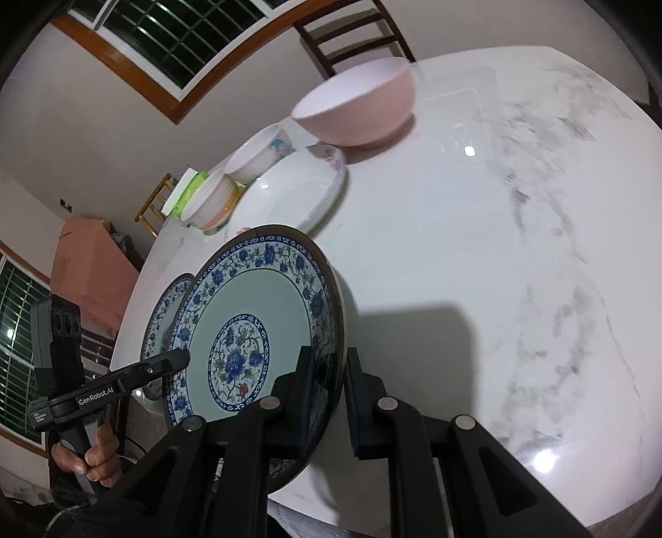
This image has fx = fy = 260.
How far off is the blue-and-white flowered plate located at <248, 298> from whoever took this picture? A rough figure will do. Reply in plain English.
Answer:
The camera sees the blue-and-white flowered plate located at <248, 298> at a depth of 193 mm.
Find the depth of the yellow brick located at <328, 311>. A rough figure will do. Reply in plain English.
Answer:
I can't see the yellow brick here.
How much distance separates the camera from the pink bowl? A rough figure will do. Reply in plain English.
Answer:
The camera is separated from the pink bowl by 189 mm.
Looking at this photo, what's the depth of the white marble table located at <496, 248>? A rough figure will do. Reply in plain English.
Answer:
Relative to the camera, the white marble table located at <496, 248> sits at a depth of 142 mm.
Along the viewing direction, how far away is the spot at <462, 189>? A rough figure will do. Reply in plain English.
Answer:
From the lens, the spot at <462, 189> is about 177 mm away.
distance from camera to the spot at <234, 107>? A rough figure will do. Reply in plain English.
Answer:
The spot at <234, 107> is at a depth of 986 mm.
